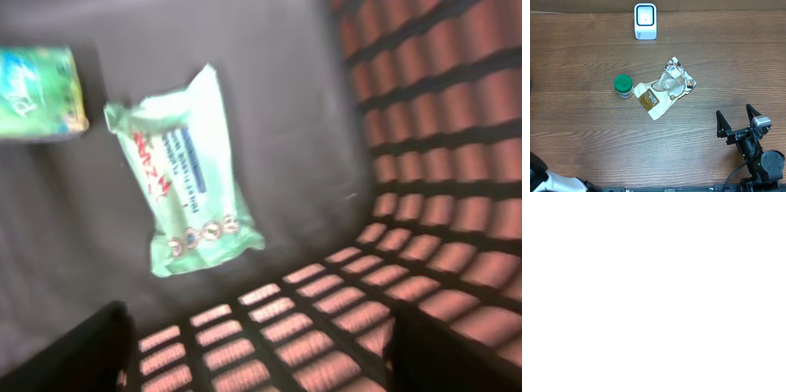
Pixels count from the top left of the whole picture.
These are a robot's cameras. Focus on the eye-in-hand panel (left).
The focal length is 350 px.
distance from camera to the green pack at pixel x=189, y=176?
About 24.7cm.
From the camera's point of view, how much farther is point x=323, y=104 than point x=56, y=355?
About 22.2cm.
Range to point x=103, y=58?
I'd estimate 23.4cm.
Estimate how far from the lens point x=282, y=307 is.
About 22.6cm.
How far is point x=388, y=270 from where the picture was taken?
22.9cm.
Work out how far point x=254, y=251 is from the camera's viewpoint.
The depth is 27.3cm.
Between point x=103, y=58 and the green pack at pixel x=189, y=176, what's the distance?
My estimate is 9.9cm.
